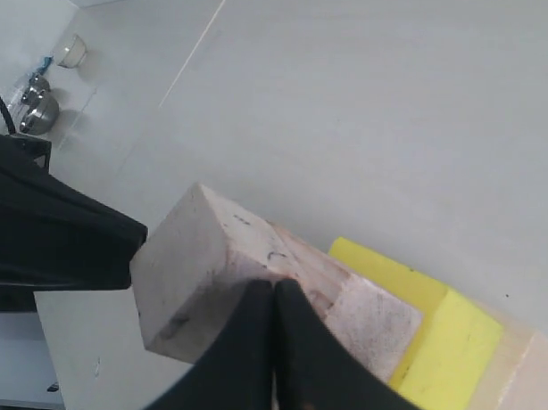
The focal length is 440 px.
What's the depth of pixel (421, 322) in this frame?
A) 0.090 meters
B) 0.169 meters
B
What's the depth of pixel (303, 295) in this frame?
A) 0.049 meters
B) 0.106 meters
B
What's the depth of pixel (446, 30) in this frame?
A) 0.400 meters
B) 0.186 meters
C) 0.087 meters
A
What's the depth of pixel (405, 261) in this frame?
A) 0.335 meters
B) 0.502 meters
A
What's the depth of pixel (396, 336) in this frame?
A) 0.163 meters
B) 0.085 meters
A
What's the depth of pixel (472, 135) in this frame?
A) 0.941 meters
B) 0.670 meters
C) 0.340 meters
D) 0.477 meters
C
